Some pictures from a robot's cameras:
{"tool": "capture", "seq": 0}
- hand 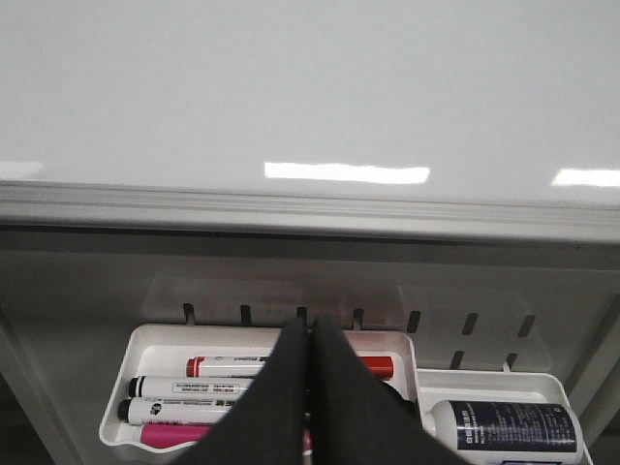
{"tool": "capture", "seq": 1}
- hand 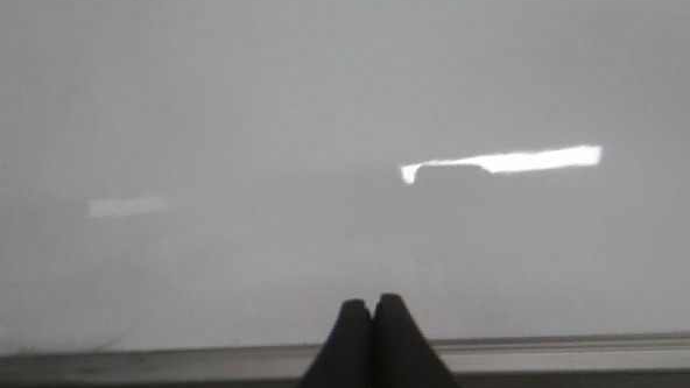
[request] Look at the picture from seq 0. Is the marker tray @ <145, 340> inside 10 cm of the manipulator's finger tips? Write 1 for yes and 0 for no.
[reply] 0
